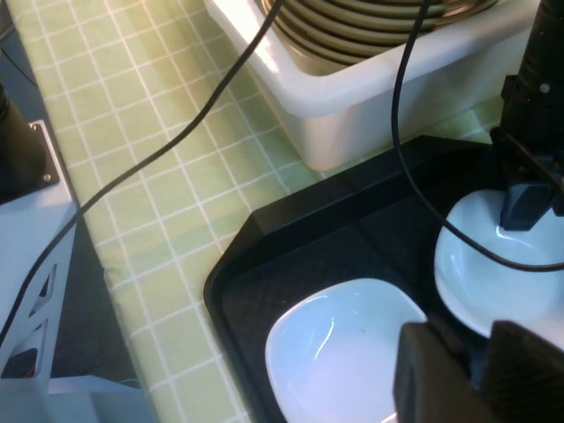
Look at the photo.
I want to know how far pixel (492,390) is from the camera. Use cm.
10.8

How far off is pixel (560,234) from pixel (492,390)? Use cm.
37.6

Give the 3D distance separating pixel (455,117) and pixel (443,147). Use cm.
5.5

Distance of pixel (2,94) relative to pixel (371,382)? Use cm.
36.9

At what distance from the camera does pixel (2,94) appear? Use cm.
42.4

